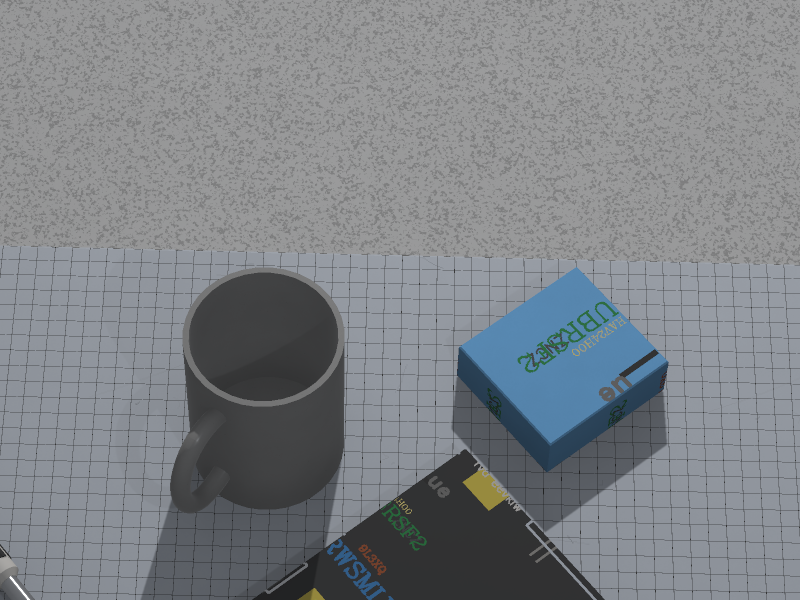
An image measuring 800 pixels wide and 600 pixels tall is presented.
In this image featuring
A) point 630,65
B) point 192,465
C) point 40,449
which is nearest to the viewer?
point 192,465

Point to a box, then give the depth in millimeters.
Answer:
(561, 369), 1493 millimeters

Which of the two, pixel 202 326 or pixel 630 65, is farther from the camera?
pixel 630 65

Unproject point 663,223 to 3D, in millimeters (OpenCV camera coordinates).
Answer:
(232, -67, 2607)

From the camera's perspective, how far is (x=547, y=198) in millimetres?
2618

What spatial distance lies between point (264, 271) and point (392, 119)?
123.8 cm

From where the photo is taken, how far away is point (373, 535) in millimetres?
1446

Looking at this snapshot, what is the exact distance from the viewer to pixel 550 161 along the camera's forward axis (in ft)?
8.657

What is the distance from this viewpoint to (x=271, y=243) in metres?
2.588

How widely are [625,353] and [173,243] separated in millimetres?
1134

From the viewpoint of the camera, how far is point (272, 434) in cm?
141.6

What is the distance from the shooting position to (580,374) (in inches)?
58.73

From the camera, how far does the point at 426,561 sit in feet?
4.722

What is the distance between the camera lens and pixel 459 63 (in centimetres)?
269.3

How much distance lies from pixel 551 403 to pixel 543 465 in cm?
3.4

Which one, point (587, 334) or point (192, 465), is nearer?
point (192, 465)

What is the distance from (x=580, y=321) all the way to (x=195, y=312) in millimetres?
209

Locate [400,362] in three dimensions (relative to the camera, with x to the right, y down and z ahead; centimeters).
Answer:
(0.0, 3.2, 152.8)
